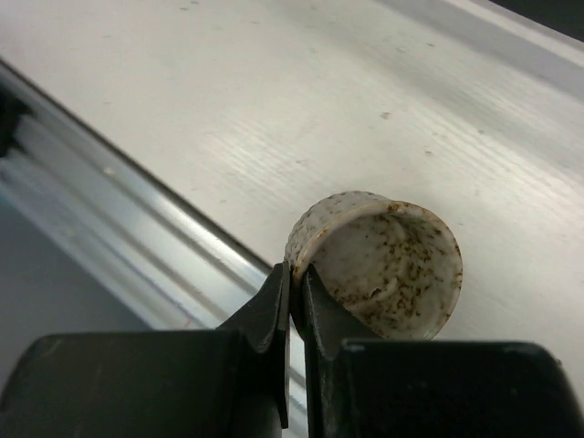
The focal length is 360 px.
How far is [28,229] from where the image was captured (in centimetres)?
29.1

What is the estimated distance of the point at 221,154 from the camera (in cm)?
23.4

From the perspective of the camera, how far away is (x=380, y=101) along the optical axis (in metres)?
0.200

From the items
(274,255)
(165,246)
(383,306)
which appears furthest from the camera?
(165,246)

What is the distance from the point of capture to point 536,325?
188 mm

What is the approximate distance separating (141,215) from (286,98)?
131mm

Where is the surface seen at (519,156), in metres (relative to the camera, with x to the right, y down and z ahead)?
(0.113, -0.035, 0.183)

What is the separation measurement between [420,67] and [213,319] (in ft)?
0.660

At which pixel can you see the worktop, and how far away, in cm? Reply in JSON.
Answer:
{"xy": [275, 109], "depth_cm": 22.0}

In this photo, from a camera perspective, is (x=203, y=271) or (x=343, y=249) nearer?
(x=343, y=249)

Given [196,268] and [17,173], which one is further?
[17,173]

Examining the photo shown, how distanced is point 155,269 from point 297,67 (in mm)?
167

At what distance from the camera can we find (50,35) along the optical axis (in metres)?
0.267

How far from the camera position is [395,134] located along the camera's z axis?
0.200 metres

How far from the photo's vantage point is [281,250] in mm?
227

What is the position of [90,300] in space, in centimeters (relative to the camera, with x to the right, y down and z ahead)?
(-16.5, 6.0, 28.2)

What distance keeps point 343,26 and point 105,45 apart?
17.2cm

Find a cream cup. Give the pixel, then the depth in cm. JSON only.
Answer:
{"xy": [379, 265], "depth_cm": 16.5}

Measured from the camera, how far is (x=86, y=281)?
0.280 m
